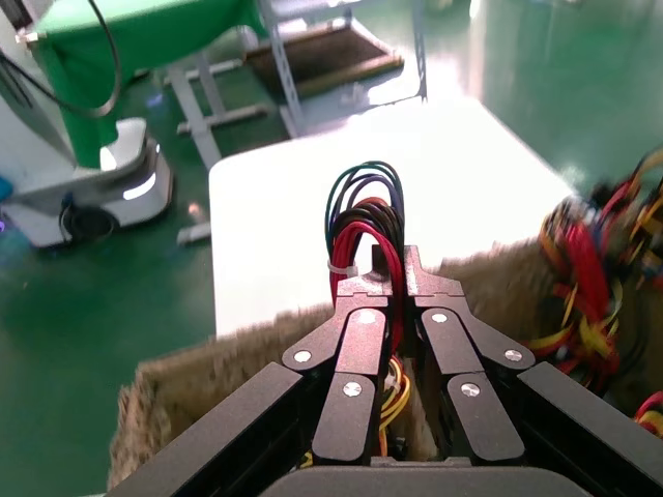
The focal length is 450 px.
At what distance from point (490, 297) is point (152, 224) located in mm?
1946

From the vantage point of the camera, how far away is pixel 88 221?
6.214 ft

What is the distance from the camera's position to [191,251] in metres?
1.806

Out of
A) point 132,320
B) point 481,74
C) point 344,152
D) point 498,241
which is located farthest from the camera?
point 481,74

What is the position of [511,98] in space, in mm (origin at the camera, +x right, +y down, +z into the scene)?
(876, -729, 2140)

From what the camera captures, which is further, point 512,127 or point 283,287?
point 512,127

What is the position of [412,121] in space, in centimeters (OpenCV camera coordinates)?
(16.7, -25.9, 91.4)

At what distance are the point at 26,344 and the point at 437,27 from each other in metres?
2.844

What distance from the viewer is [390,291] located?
13.6cm

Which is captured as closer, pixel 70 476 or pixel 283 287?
pixel 283 287

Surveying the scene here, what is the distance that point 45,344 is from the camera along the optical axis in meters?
1.634

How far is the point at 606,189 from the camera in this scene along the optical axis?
0.778 ft

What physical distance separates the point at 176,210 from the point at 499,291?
1.940 metres

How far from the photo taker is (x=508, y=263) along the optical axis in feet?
0.833

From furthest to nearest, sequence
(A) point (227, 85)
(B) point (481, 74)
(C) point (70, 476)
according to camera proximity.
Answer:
(A) point (227, 85), (B) point (481, 74), (C) point (70, 476)

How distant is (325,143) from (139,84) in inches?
115.92

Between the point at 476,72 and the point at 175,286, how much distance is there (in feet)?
6.156

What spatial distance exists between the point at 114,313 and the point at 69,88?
76.5 cm

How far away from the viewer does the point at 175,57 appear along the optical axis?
1.275 m

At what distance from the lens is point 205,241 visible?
71.91 inches

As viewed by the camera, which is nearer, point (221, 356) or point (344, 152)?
point (221, 356)

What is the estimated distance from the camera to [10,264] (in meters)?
2.038

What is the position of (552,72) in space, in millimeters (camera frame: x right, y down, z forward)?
(1139, -905, 2243)
